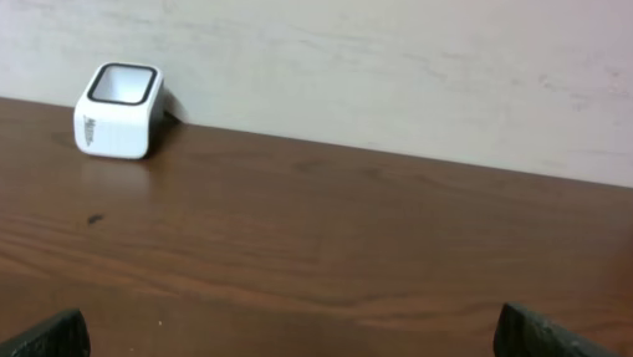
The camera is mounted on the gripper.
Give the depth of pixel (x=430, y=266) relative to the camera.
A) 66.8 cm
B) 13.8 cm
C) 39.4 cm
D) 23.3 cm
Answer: C
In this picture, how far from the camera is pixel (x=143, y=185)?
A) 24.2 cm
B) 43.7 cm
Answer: B
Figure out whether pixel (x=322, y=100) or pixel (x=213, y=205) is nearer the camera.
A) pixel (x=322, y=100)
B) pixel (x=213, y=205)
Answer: B
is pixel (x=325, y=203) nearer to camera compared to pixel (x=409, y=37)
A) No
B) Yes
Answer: B
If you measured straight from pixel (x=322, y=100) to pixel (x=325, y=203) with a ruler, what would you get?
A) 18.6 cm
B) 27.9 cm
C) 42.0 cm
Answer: A
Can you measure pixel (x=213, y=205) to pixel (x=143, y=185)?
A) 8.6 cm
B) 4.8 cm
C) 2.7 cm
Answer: A
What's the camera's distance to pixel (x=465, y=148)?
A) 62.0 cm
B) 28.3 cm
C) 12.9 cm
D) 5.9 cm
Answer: A
